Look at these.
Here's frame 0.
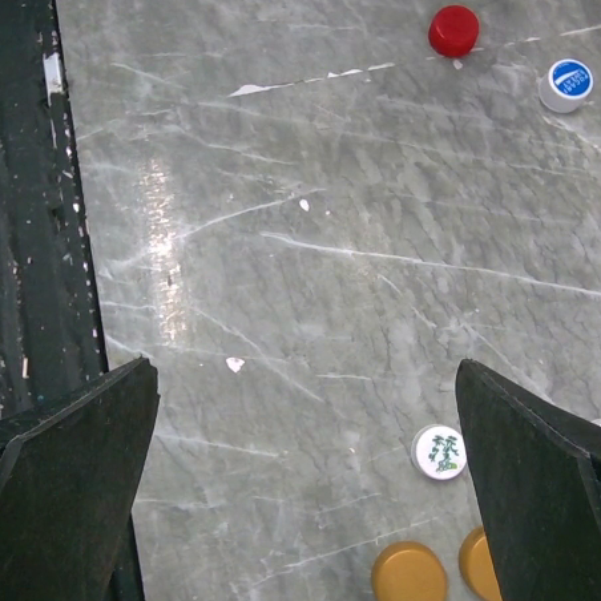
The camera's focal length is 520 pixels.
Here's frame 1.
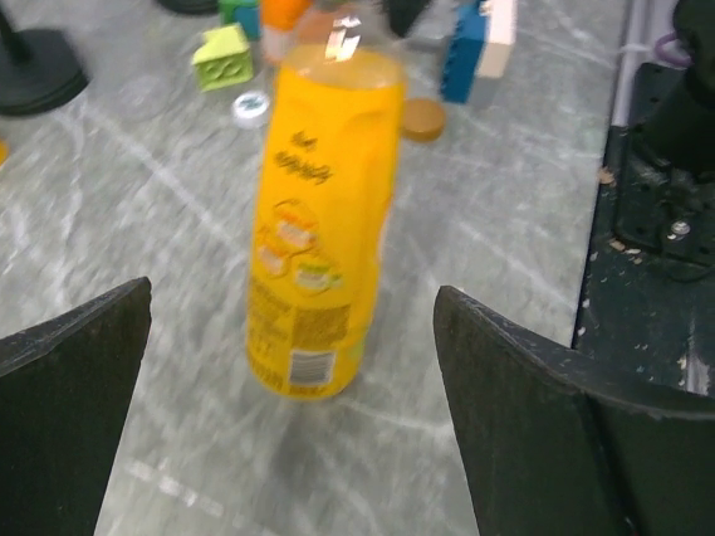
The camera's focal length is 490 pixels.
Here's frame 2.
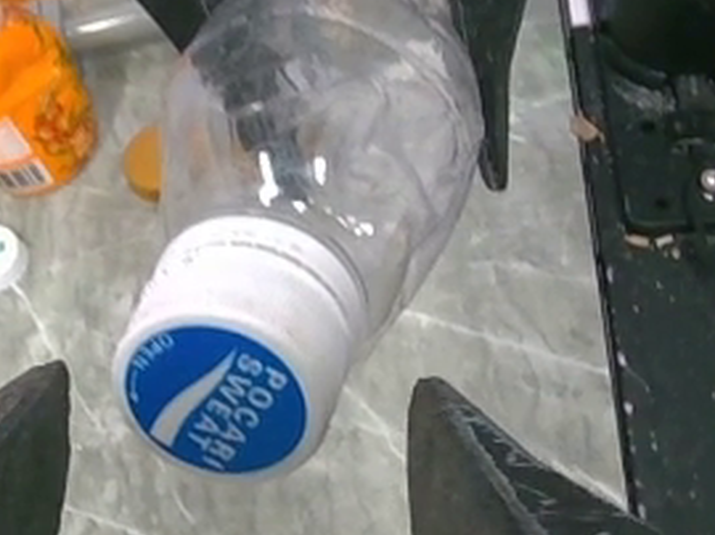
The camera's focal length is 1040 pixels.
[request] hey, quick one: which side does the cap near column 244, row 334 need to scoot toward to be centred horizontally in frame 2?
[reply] Right.
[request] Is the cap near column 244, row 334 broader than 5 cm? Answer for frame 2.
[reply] No.
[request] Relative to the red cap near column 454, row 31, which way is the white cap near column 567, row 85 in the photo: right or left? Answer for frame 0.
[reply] Right.
